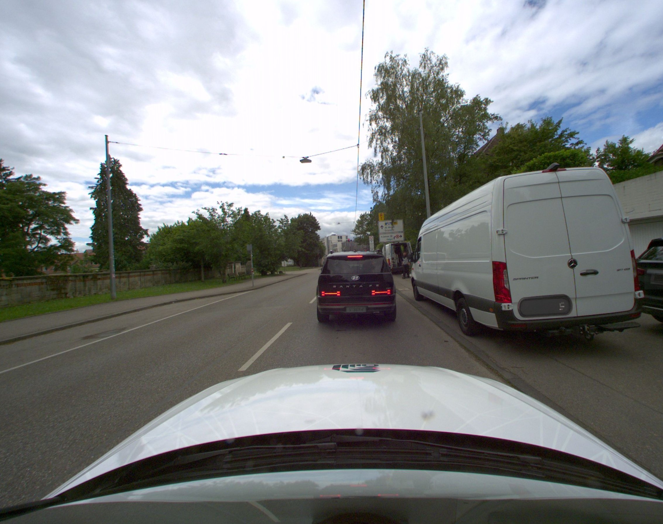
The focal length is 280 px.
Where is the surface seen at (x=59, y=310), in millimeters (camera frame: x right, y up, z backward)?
(-10816, -1920, -12264)

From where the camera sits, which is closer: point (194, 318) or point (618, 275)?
point (618, 275)

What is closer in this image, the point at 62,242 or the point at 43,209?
the point at 43,209

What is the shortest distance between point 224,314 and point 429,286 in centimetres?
632

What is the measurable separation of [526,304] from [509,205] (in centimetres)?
138

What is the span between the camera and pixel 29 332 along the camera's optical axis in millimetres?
8444

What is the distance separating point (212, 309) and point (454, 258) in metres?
8.69

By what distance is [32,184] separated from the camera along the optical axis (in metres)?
40.3

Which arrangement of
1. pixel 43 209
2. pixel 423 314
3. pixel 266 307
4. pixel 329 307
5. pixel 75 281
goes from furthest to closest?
pixel 43 209
pixel 75 281
pixel 266 307
pixel 423 314
pixel 329 307

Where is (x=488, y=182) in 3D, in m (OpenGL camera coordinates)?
(2.44, 1.21, -4.18)

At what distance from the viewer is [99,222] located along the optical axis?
46.5m

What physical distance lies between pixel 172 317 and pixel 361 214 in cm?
5626

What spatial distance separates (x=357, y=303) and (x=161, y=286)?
71.0 feet

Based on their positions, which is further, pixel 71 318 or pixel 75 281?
pixel 75 281

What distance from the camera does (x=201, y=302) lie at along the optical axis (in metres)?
13.8

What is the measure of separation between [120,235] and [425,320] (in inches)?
2097

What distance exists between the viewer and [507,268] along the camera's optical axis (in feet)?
12.4

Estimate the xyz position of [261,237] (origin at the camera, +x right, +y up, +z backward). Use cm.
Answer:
(-759, 272, -3224)

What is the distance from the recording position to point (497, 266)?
12.5 feet

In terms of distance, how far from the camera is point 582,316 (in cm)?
357

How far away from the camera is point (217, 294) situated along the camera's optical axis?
16443 mm

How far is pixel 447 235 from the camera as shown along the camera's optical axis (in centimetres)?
584

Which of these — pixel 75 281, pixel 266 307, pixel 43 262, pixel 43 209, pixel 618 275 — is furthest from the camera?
pixel 43 262
